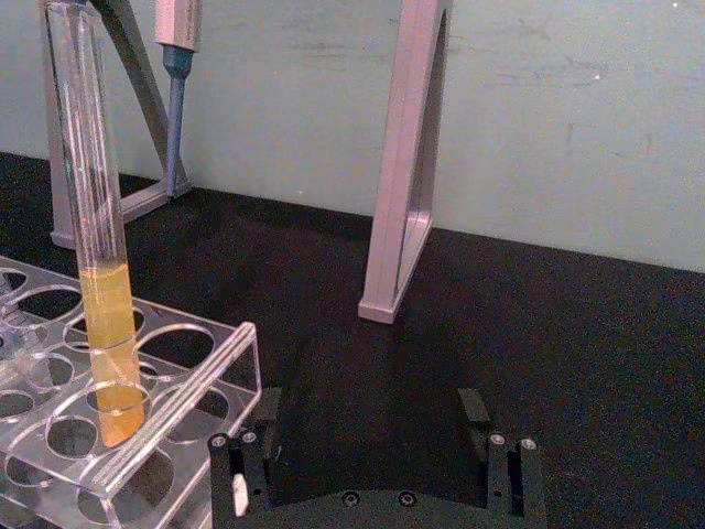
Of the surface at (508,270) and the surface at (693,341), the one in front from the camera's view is the surface at (693,341).
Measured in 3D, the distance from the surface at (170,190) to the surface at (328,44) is 8.2 inches.
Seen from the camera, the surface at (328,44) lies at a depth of 15.8 inches.
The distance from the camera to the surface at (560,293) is 13.7 inches.
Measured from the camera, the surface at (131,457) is 4.8 inches away.
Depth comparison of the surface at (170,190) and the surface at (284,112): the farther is the surface at (284,112).
